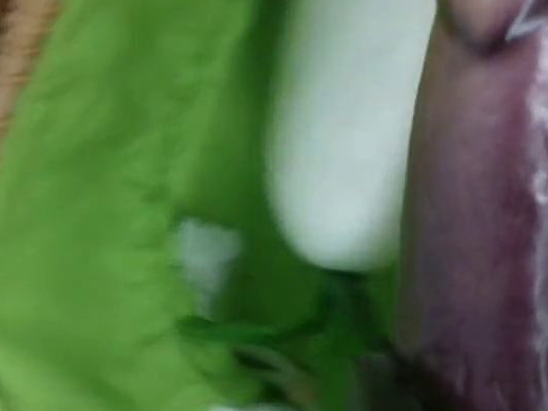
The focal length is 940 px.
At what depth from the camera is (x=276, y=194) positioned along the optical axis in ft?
0.908

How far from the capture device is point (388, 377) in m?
0.109

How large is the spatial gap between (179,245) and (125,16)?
9.4cm

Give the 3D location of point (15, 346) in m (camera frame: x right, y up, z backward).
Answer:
(-0.075, -0.041, -0.267)

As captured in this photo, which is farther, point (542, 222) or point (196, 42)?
point (196, 42)

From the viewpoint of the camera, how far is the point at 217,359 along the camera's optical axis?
31.4cm

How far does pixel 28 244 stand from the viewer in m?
0.267

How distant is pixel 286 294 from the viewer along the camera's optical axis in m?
0.317

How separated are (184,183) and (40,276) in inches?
2.39

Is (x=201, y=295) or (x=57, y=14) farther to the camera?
(x=201, y=295)

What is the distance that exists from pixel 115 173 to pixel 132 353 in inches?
2.29

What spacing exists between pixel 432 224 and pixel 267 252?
21.1 centimetres

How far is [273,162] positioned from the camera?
0.276 metres

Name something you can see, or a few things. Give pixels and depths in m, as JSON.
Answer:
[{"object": "eggplant", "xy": [531, 222], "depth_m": 0.102}]

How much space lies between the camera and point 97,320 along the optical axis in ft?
0.961

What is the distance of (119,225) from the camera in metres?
0.299

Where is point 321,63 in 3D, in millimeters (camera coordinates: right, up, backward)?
(13, 39, -259)

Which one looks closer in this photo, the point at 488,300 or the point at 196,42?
the point at 488,300
